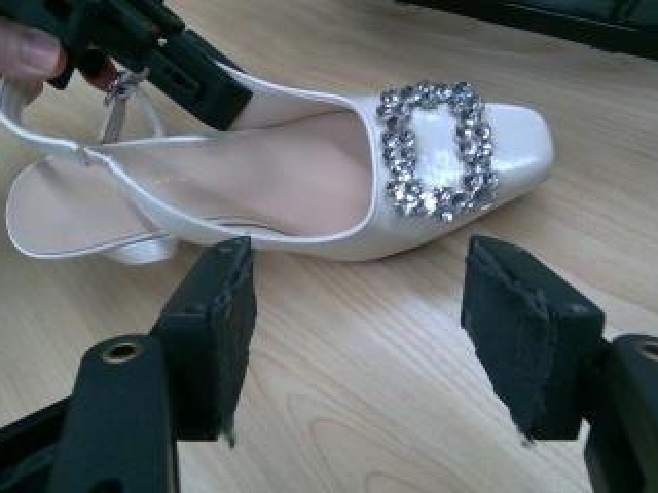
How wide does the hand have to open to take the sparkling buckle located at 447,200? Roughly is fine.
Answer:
approx. 4 cm
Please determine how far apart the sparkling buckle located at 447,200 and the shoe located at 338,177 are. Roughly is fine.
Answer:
approx. 5 cm
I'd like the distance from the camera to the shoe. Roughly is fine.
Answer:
approx. 20 cm
